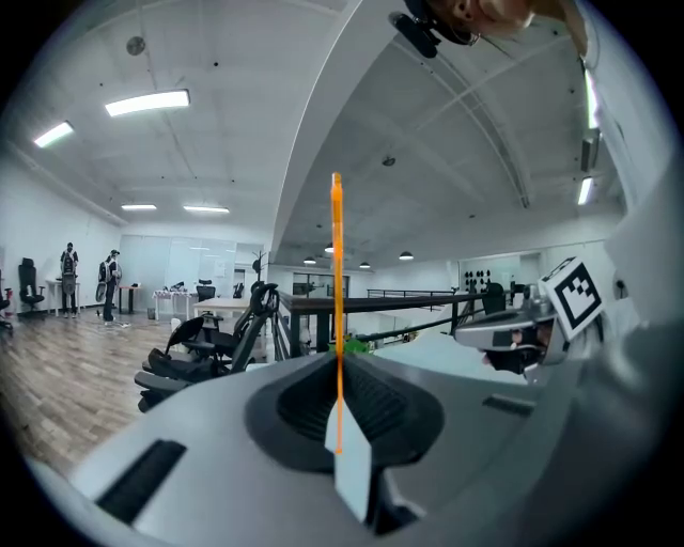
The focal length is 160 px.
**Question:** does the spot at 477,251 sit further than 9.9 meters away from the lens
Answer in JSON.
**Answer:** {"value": false}

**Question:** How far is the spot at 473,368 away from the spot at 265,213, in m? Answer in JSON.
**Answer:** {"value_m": 5.75}

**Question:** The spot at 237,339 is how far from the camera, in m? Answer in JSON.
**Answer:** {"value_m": 1.52}

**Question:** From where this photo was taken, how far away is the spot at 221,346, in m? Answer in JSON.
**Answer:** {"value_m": 1.30}

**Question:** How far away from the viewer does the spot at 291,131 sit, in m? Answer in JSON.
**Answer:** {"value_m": 2.20}

